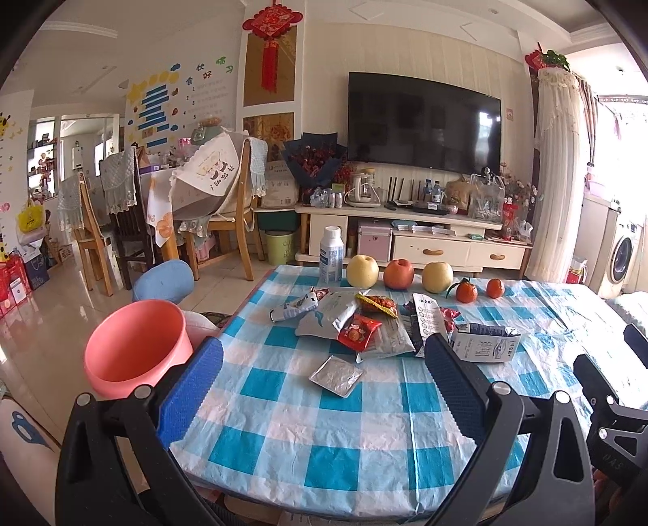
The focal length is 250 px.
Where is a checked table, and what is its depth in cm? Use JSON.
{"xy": [283, 404], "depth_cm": 29.8}
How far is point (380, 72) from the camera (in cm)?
138.0
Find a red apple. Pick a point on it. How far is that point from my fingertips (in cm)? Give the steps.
Where the fingertips would meet: at (325, 332), depth ≈ 13.1 cm
Red apple: at (399, 274), depth ≈ 57.2 cm
Forward = object depth − fingertip depth = 57.2 − 13.1 = 44.1 cm
Right of the fingertips ≈ 17.4 cm
Down from the fingertips ≈ -1.9 cm
Straight-line distance = √(forward² + right² + down²) = √(44.1² + 17.4² + (-1.9)²) = 47.4 cm
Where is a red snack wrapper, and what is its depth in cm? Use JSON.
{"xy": [359, 331], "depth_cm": 39.3}
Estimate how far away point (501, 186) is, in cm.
135.5
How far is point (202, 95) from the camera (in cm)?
155.9
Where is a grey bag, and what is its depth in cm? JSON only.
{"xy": [332, 313], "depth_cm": 42.2}
